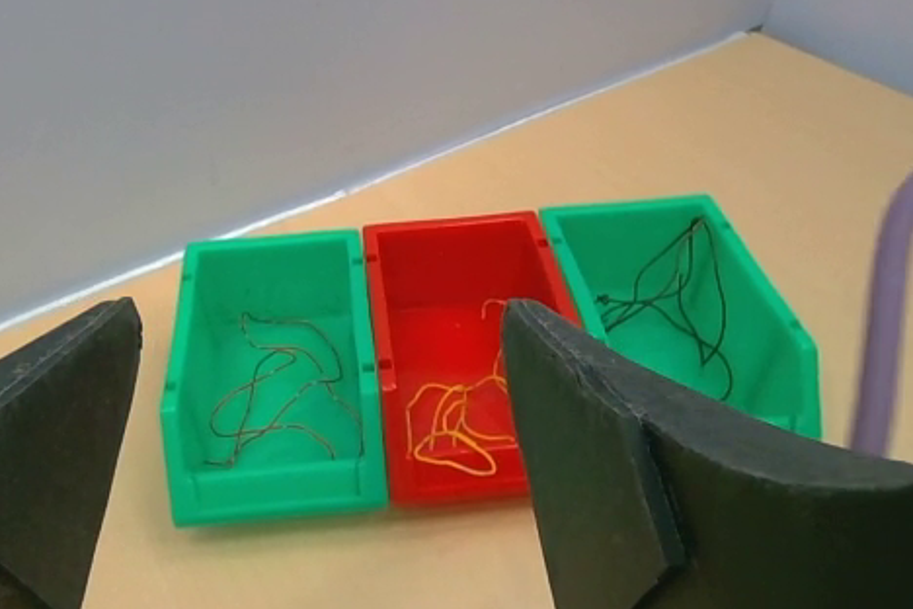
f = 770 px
Prompt: How far would the fingers have to move in a straight line to touch the red plastic bin seen at 445,276?
[1] 27.4 cm
[2] 39.9 cm
Response: 2

Prompt: Exercise: find the lateral displacement from the fingertips to the green plastic bin seen at 272,307.
[1] left by 4.8 cm
[2] right by 4.8 cm
Response: 1

Prompt: Quick check: fingertips to the green plastic bin seen at 272,307, along the approach axis, how far?
[1] 21.9 cm
[2] 35.3 cm
Response: 1

